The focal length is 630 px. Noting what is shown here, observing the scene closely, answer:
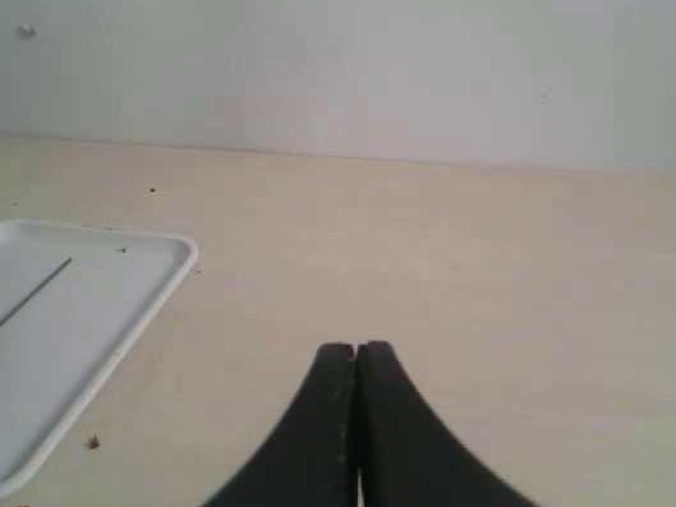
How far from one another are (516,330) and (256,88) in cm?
38.8

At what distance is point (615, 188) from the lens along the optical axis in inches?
24.49

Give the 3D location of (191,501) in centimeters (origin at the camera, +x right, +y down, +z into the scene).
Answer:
(-7.2, 12.1, 32.2)

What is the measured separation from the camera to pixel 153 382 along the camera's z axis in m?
0.387

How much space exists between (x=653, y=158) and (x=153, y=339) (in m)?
0.512

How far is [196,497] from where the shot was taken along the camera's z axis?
323 mm

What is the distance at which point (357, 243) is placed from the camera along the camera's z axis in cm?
52.9

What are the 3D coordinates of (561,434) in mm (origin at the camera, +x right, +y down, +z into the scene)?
(124, 100, 358)

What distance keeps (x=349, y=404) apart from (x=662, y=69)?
0.604 m

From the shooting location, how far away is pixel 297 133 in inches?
27.13

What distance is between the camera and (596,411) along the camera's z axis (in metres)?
0.373

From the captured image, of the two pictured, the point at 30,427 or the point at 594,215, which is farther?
the point at 594,215

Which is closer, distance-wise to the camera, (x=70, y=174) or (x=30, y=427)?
(x=30, y=427)

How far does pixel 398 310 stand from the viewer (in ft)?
1.487

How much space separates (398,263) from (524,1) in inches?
10.90

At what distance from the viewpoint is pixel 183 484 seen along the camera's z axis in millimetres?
329

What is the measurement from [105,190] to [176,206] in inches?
3.39

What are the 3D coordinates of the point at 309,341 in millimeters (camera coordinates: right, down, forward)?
(-19, 58, 421)

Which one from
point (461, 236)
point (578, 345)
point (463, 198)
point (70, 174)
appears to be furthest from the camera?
point (70, 174)

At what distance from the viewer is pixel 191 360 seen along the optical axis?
1.321 ft

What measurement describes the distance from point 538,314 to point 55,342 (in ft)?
1.064

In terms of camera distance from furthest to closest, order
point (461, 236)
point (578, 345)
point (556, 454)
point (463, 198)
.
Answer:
point (463, 198) → point (461, 236) → point (578, 345) → point (556, 454)

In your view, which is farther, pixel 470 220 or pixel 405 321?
pixel 470 220
